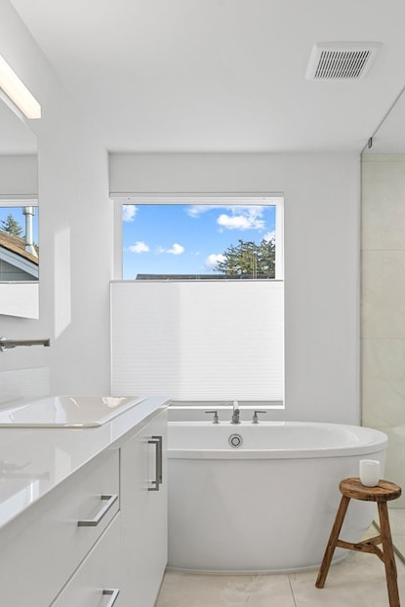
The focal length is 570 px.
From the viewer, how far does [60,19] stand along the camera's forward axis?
234 cm

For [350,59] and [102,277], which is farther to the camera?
[102,277]

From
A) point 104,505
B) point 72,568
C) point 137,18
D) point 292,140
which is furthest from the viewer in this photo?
point 292,140

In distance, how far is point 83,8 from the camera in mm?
2277

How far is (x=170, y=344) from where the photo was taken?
12.7 ft

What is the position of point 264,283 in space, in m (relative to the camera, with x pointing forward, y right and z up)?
(3.86, 0.43, 0.13)

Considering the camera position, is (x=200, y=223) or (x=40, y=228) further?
(x=200, y=223)

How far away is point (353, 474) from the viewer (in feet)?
8.78

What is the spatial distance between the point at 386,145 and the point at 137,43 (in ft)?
4.90

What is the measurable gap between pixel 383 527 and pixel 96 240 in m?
2.30

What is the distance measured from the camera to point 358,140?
3590mm

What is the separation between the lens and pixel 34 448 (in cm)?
115

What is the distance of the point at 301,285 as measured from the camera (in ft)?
12.4

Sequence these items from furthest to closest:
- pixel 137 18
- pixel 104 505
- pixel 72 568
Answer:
1. pixel 137 18
2. pixel 104 505
3. pixel 72 568

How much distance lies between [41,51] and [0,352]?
1.34 metres

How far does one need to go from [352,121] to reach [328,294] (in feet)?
3.53

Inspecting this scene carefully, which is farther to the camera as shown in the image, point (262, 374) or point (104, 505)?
point (262, 374)

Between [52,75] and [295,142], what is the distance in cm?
157

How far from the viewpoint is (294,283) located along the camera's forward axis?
149 inches

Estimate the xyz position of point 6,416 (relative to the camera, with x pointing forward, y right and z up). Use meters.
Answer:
(1.75, -0.60, -0.35)

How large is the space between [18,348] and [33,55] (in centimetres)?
122

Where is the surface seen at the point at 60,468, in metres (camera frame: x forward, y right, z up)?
(0.93, -0.24, -0.28)

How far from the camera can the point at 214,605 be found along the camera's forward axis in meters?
2.27
